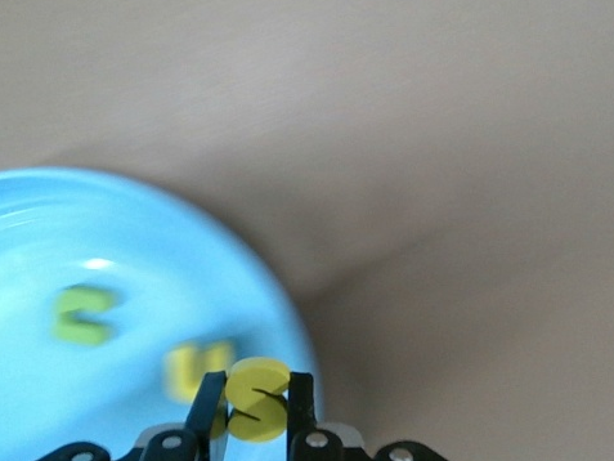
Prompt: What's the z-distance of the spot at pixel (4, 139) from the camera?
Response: 0.194m

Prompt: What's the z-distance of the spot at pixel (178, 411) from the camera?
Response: 0.212m

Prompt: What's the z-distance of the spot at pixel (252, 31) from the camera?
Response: 0.195m

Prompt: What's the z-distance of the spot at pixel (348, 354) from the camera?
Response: 0.220m

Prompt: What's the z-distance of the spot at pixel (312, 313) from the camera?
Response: 0.216m

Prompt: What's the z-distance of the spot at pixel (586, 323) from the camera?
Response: 0.227m

